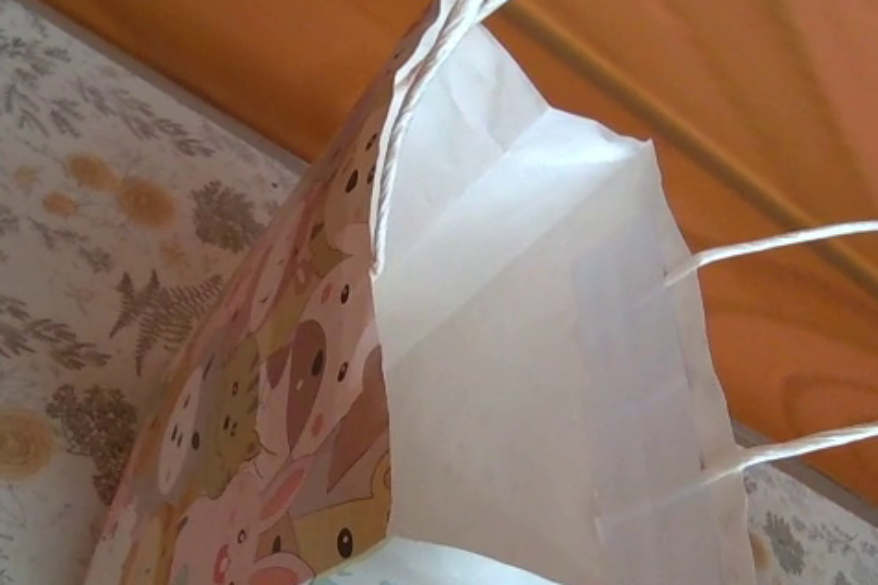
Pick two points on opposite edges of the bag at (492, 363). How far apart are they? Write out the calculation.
True size ≈ 23.6 cm
Edges: (123, 480), (699, 299)
Size in pixels = sqrt((699 - 123)^2 + (480 - 299)^2) = 604 px
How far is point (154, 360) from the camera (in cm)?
42.8
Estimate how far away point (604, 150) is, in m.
0.272
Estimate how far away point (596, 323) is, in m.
0.268
